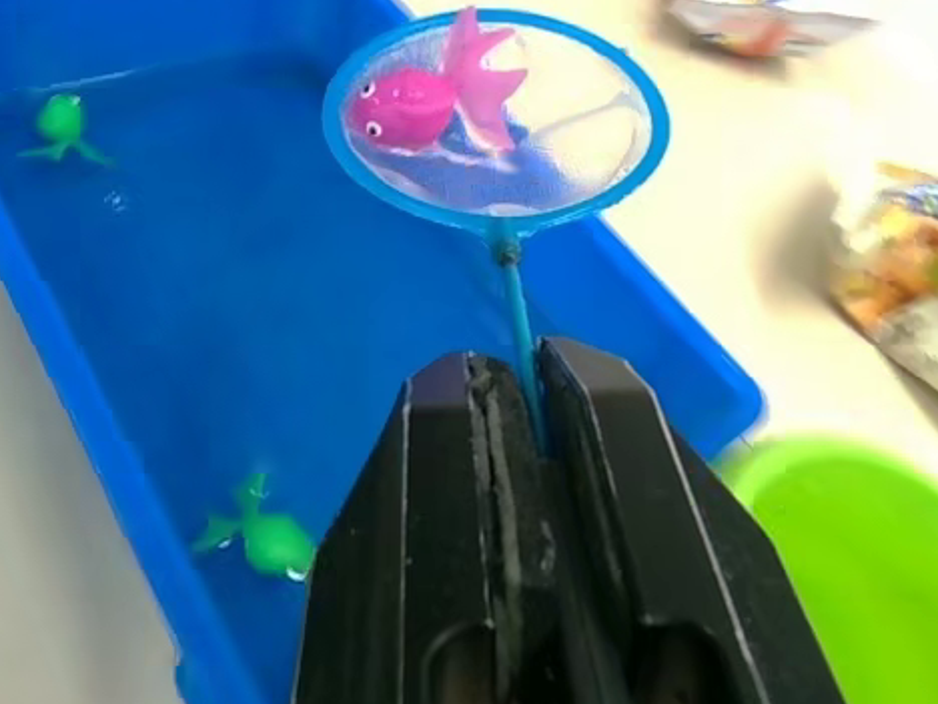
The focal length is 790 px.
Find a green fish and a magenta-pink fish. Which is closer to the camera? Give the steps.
Green fish: at (61, 121), depth ≈ 30.9 cm
Magenta-pink fish: at (405, 111), depth ≈ 17.5 cm
Depths: 17.5 < 30.9
Answer: magenta-pink fish
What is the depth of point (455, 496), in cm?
6.3
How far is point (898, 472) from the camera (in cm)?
24.6
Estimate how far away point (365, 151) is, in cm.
16.9
